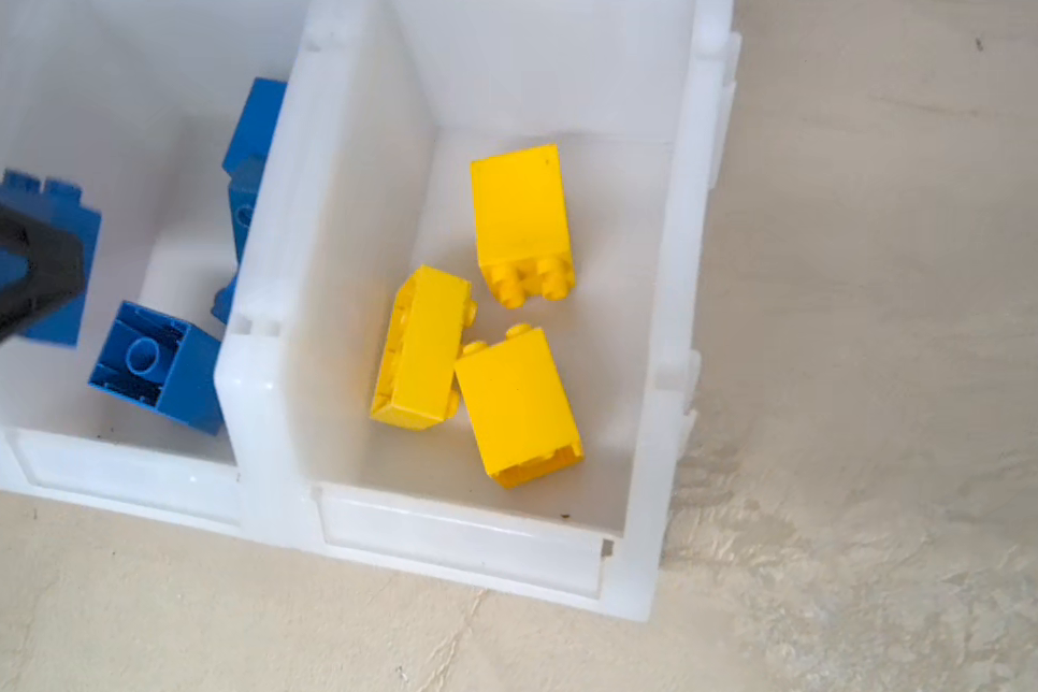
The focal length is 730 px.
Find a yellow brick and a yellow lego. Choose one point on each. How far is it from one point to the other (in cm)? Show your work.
Yellow brick: pixel (435, 308), depth ≈ 25.1 cm
Yellow lego: pixel (521, 416), depth ≈ 23.7 cm
Difference in the image plane ≈ 4.5 cm
Depth difference = 25.1 - 23.7 = 1.4 cm
Distance = √(difference in the image plane² + depth difference²) = √(4.5² + 1.4²) = 4.7 cm
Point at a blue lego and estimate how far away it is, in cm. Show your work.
Position in the image: (156, 366)
Opposite edges: (151, 411), (188, 323)
Apparent size = √((188 - 151)² + (411 - 323)²) = 95 px
Physical size ≈ 3.3 cm
Depth = focal length · physical size / apparent size = 730 · 3.3 / 95 = 25.4 cm
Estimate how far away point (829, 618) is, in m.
0.236
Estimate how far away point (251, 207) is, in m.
0.267
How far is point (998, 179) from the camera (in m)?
0.255
